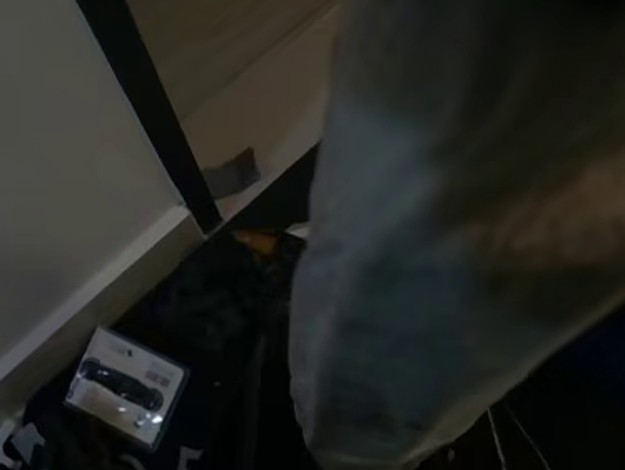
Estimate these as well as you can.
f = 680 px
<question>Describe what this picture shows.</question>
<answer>A dim, blurry view shows a large pale, rounded form in the foreground, with light panels at the left and a clear-fronted package among dark clutter below them.</answer>
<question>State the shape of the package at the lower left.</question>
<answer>It is rectangular and flat-looking.</answer>
<question>Measure how much further back point (96, 288) is relative to point (25, 39). In centimeters, please. Format: JSON</question>
<answer>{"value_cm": 24.7}</answer>
